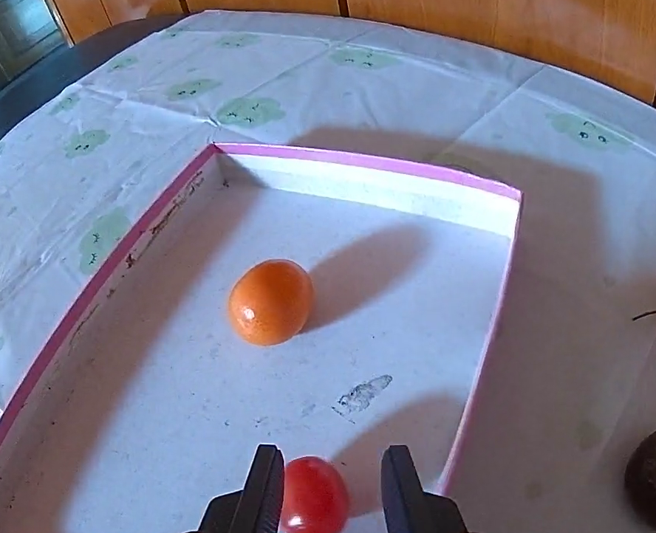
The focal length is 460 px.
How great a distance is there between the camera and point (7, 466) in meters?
0.164

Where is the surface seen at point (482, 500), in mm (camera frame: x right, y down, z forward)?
(58, 85, 145)

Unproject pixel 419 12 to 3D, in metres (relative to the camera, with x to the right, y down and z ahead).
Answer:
(0.098, -0.284, 0.437)

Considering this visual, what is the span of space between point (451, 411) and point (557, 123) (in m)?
0.234

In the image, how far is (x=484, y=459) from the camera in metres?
0.156

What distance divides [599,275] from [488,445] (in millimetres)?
110

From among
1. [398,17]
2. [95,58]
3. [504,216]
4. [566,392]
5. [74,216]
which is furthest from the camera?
[95,58]

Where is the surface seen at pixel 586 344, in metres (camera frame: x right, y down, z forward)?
(0.117, 0.032, 0.180)

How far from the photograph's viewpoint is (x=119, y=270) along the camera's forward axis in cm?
22.3

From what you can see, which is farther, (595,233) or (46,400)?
(595,233)

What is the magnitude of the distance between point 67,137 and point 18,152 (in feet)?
0.304

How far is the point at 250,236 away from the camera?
9.80 inches

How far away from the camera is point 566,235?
221 mm

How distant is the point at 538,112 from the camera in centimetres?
29.8

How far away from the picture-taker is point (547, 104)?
0.305m

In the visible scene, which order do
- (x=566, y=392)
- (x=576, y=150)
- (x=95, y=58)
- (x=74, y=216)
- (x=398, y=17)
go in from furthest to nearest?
(x=95, y=58)
(x=398, y=17)
(x=74, y=216)
(x=576, y=150)
(x=566, y=392)

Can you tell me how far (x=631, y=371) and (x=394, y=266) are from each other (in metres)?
0.125

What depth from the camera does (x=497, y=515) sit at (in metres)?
0.141

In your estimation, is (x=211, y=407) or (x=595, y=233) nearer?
(x=211, y=407)

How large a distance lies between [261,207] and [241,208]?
13 millimetres

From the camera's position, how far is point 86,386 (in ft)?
0.662

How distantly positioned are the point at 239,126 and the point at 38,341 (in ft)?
0.692
